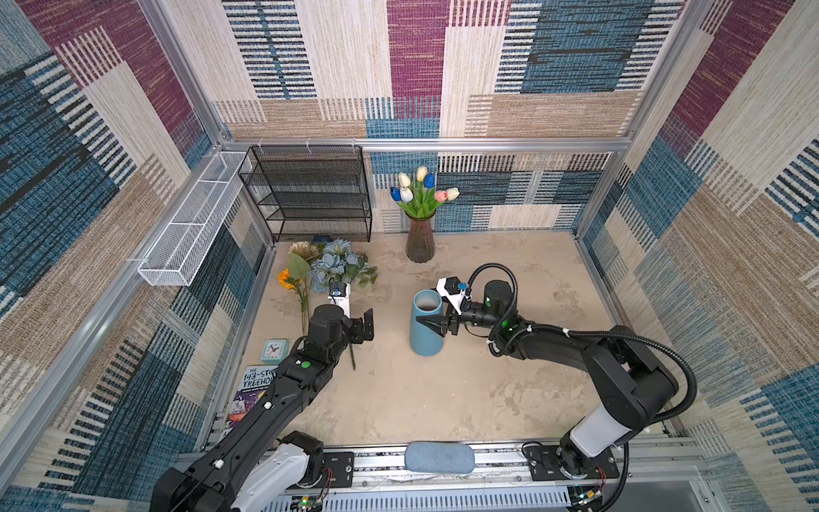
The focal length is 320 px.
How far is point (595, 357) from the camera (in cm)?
47.9
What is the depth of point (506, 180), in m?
1.122
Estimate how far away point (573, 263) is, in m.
1.157
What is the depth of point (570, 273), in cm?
112.9
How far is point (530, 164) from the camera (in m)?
1.075
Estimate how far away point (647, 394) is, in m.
0.470
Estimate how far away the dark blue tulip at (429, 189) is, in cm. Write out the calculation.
Physical size ≈ 10.8 cm
Edges: (429, 172), (429, 206)
Size in pixels = 206 - 172 = 34 px
Distance from the camera = focal length * physical size / size in pixels = 320 * 10.8 / 34 = 101.6 cm
